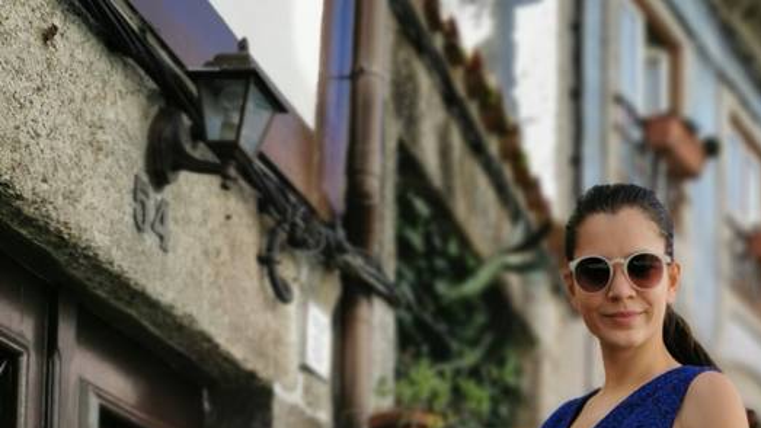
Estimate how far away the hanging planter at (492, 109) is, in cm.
905.5
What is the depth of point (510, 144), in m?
9.297
